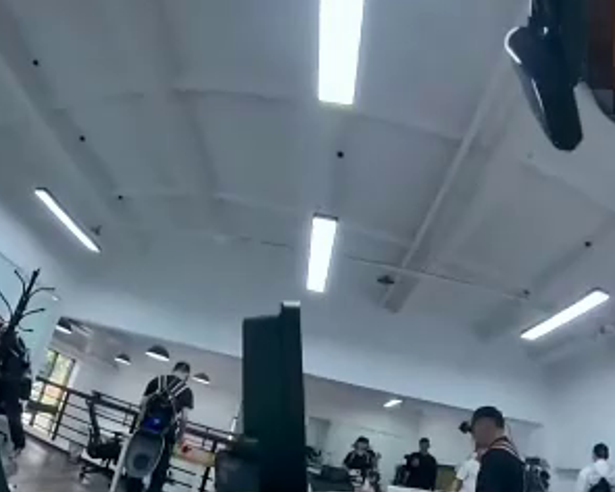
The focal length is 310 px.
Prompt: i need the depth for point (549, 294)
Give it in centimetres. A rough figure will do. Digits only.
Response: 363

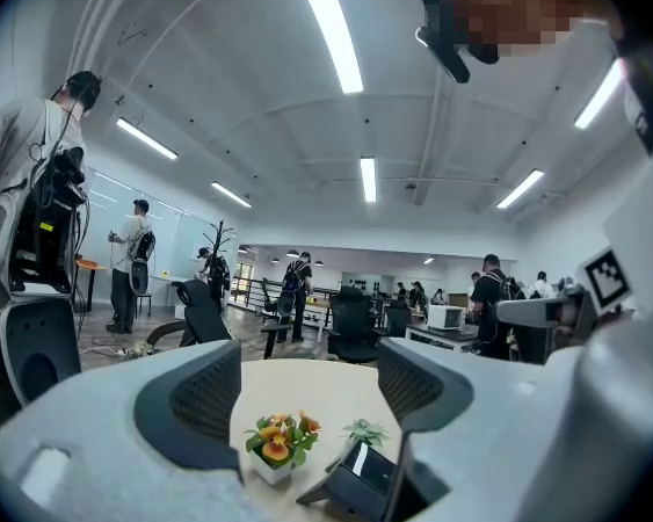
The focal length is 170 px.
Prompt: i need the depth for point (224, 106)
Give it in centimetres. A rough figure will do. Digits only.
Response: 203

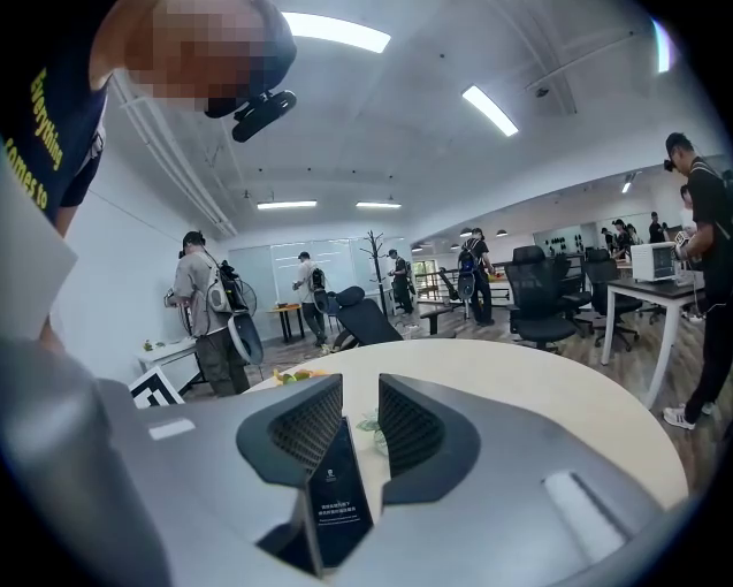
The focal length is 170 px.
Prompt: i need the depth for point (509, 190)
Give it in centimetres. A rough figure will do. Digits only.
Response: 263

